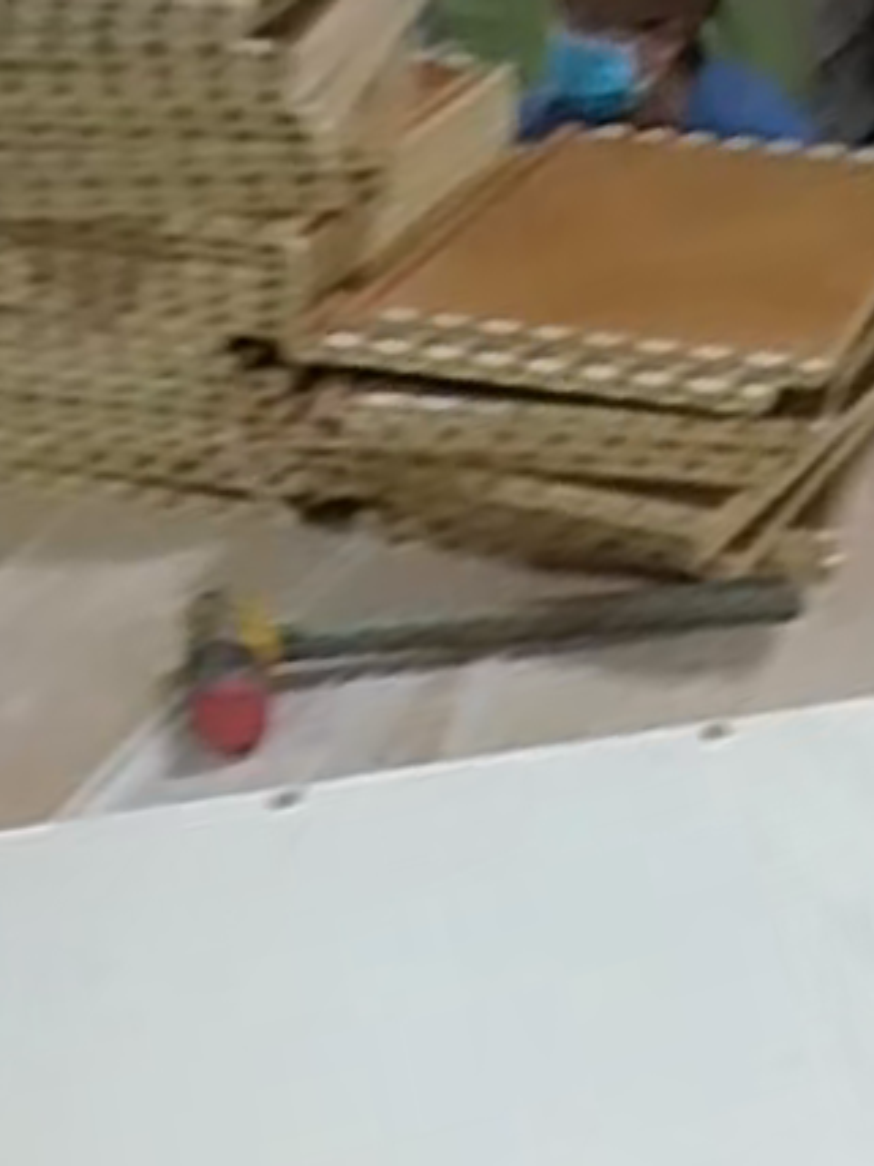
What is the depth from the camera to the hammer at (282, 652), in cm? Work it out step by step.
Opposite edges: (186, 617), (805, 606)
True size parallel to the image plane ≈ 32.9 cm
Size in pixels = √((805 − 186)² + (617 − 606)²) = 619 px
Focal length ≈ 2060 px
Distance from the camera = focal length × true size ÷ size in pixels = 2060 × 32.9 ÷ 619 = 109.5 cm
